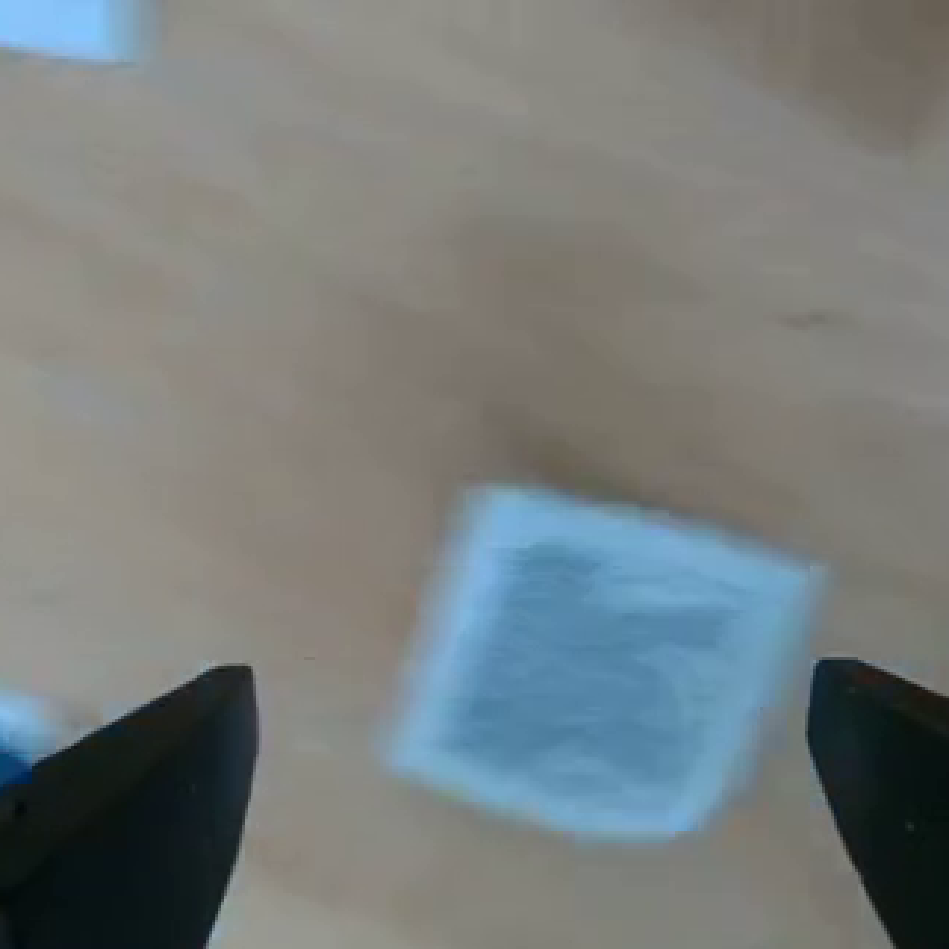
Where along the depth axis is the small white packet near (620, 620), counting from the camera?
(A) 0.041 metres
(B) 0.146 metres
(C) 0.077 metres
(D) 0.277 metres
(B) 0.146 metres
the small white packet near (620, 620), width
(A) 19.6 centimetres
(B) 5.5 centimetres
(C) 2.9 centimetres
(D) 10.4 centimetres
(B) 5.5 centimetres
